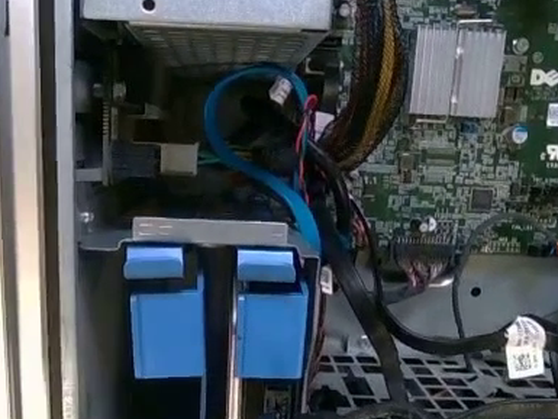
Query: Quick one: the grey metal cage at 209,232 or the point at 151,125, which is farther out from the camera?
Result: The point at 151,125 is farther.
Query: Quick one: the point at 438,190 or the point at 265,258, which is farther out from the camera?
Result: The point at 438,190 is farther.
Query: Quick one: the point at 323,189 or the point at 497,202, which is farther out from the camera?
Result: The point at 497,202 is farther.
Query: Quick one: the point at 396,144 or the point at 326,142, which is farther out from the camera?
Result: The point at 396,144 is farther.
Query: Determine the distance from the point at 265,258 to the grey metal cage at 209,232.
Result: It's about 18 mm.
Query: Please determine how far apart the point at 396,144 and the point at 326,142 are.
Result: About 76 mm.
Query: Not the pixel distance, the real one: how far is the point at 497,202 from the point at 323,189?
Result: Around 128 mm.
